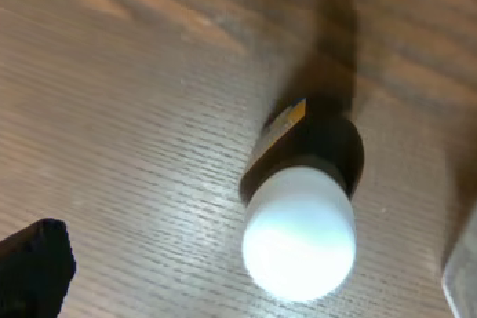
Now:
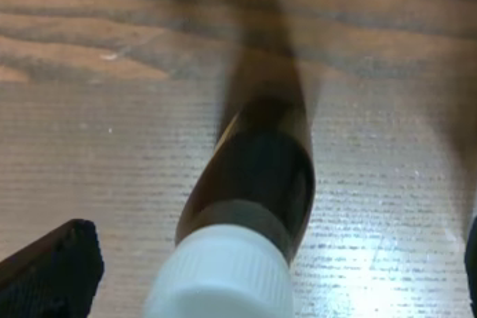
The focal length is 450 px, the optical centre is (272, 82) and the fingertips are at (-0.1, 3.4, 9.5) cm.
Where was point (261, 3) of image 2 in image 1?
[343, 19]
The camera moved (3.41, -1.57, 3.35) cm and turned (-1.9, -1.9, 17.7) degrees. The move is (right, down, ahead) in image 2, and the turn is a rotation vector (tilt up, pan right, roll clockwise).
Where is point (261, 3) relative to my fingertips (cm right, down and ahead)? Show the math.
Match in image 1: (343, 19)
Lens distortion: small
Without the rotation = (343, 19) rotated by (1.9, 1.9, -17.7) degrees = (333, -18)
Shift in x = 333 - 261 = 72 px
Pixels from centre = 333 - 272 = 61 px
Depth = (focal length · move right - pixels from centre · move ahead) / shift = (450 · 3.41 - 61 · 3.35) / 72 = (1534.5 - 204.35) / 72 = 1330.15 / 72 = 18.5 cm
Right of the camera = (x - centre x) · depth / focal length = (261 - 272) · 18.5 / 450 = -0.5 cm
Down from the camera = (y - centre y) · depth / focal length = (3 - 82) · 18.5 / 450 = -3.2 cm
From the fingertips = (right, down, depth) - fingertips = (-0.5, -3.2, 18.5) - (-0.1, 3.4, 9.5) = (-0.4, -6.6, 9.0) cm
Would closing now pinch that exact spot? no
